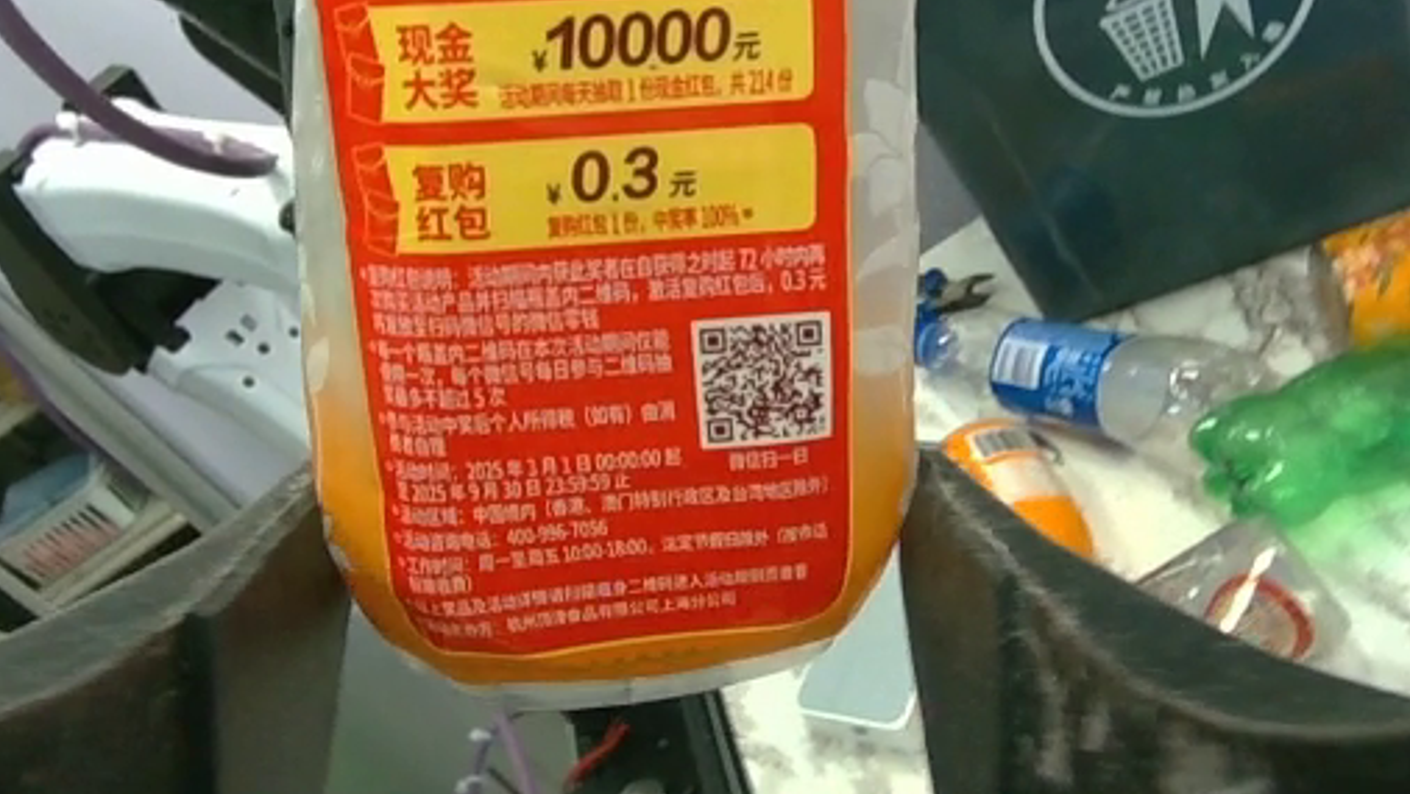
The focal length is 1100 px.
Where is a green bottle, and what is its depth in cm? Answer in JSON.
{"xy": [1389, 413], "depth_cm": 46.2}
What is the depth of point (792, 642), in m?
0.117
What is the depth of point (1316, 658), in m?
0.438
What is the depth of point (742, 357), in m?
0.106
